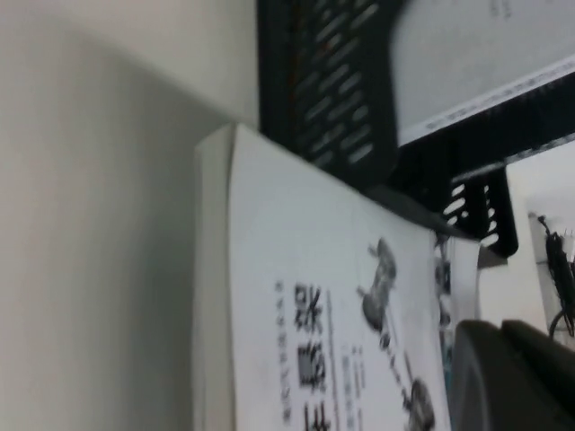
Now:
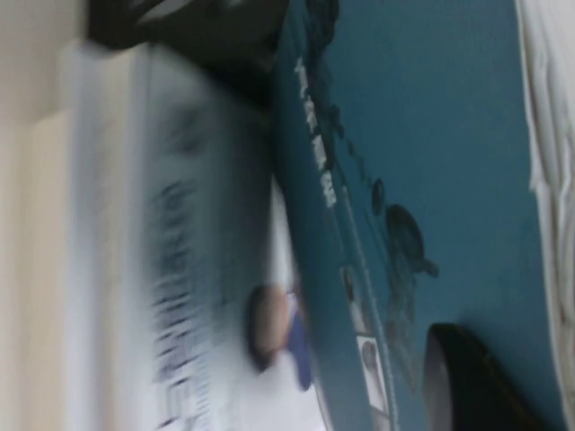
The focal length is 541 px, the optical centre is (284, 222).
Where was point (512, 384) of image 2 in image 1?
on the gripper
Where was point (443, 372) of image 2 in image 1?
on the gripper
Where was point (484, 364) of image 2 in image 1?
on the gripper
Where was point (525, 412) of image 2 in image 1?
on the gripper
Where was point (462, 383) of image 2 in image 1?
on the gripper
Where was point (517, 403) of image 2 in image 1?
on the gripper
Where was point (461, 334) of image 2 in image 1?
on the gripper
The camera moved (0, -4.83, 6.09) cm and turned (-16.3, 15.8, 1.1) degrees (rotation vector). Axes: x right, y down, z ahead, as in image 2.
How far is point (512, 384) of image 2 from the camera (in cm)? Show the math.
Match in image 1: it moves with the camera, so can't triangulate
Depth by eye ≈ 8.4 cm
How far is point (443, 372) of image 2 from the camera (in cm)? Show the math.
Match in image 1: it moves with the camera, so can't triangulate
Depth by eye ≈ 9.3 cm
